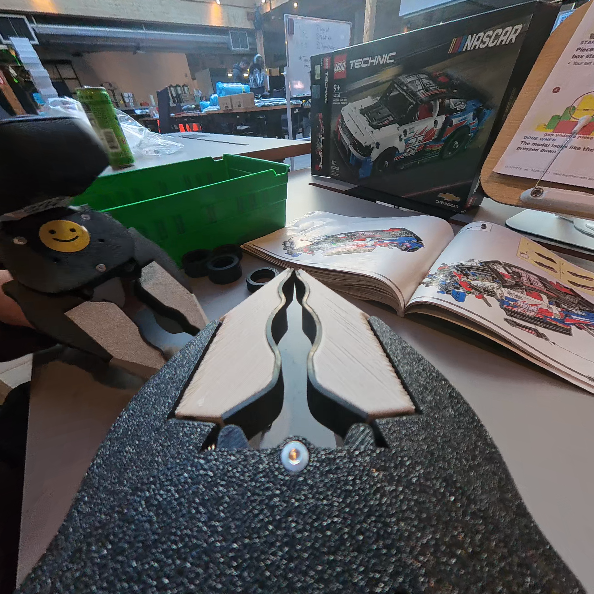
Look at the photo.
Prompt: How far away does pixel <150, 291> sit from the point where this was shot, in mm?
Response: About 196 mm

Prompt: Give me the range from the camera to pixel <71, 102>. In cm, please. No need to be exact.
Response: About 60 cm

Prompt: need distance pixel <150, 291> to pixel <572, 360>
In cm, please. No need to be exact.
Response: About 34 cm

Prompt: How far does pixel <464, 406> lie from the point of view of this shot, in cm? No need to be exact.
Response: About 7 cm

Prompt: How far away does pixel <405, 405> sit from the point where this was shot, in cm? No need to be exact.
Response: About 7 cm

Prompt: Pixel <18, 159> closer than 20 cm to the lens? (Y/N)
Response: Y

